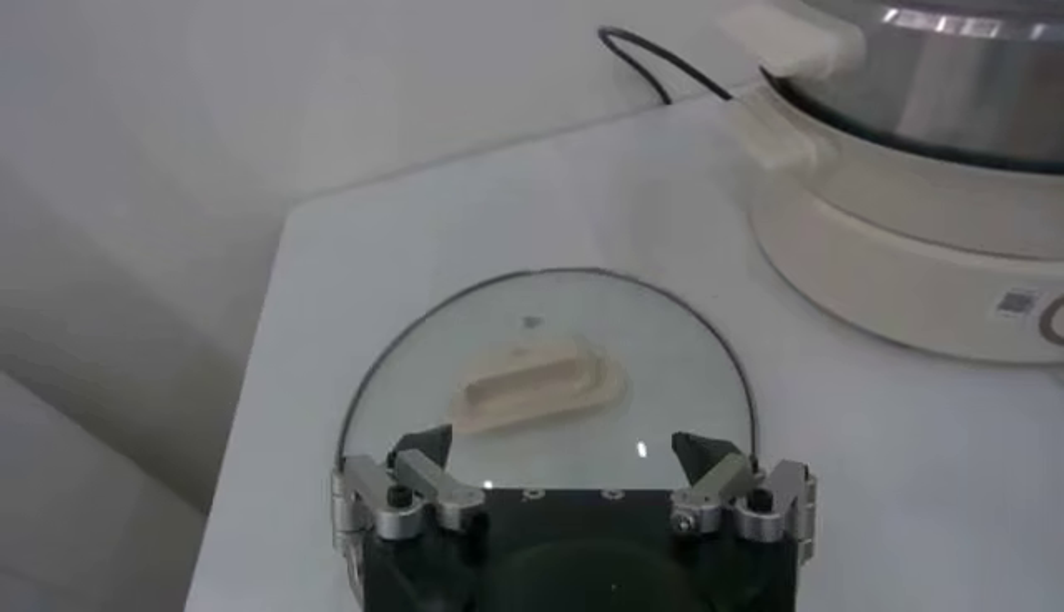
Question: Give me the longest visible dimension of the cream handle. Give it in millimeters. Format: JSON
Answer: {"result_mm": 108}

Question: Distance of the cream handle from the lens, in millimeters? Format: JSON
Answer: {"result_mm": 343}

Question: What's the minimum gripper opening that fits around the cream handle, in millimeters? Format: JSON
Answer: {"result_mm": 45}

